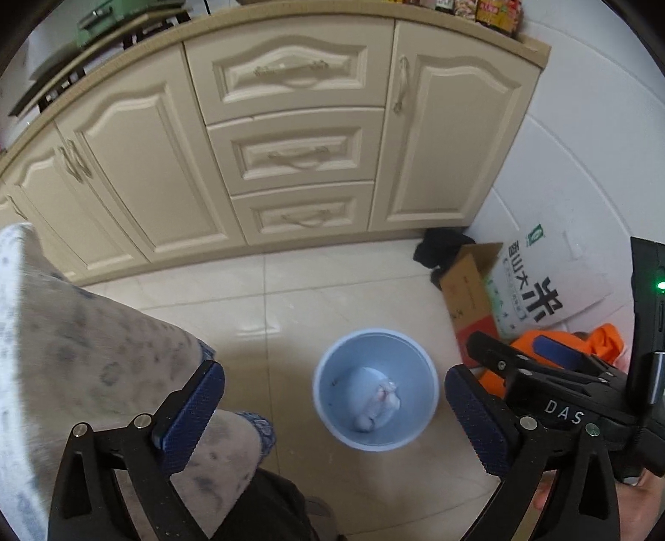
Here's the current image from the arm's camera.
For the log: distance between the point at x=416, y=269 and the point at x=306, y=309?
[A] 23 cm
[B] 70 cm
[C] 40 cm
C
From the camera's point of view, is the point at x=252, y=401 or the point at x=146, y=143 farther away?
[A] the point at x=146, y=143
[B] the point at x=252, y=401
B
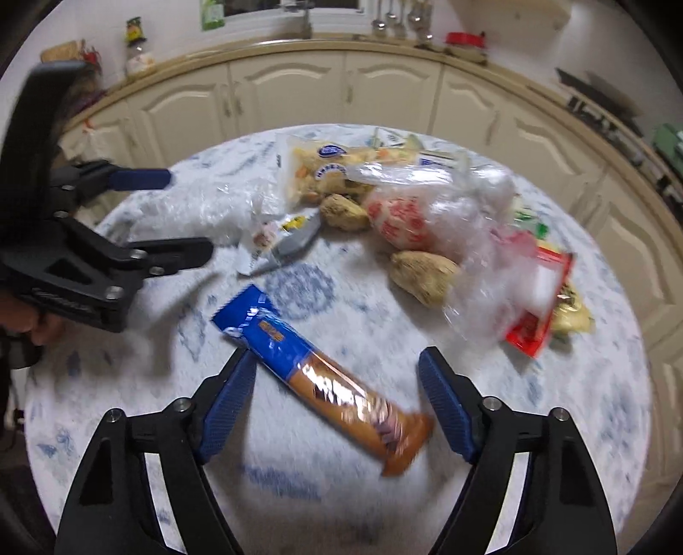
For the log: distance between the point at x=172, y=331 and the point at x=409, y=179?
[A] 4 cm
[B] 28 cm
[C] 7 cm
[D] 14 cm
D
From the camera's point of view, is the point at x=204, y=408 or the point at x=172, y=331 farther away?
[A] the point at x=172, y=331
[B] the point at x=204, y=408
A
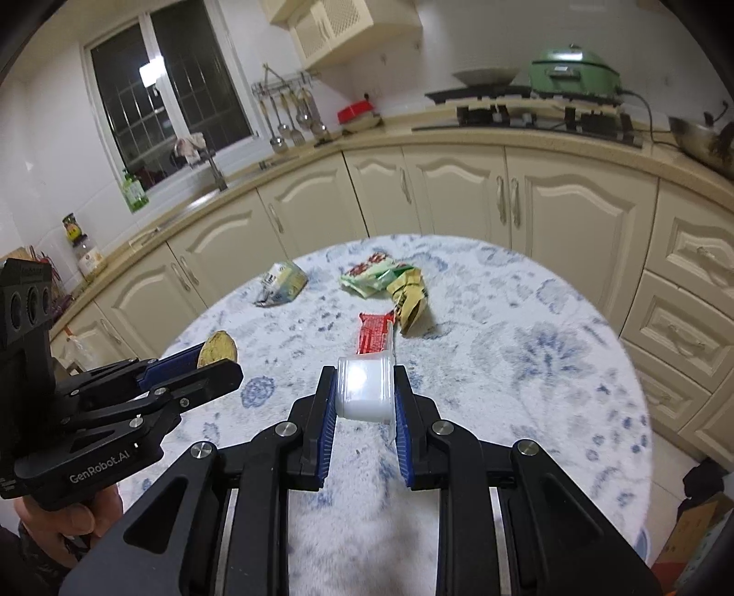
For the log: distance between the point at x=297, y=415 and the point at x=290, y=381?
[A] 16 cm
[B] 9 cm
A
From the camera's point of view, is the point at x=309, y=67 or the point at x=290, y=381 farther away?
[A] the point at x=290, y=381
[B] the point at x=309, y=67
B
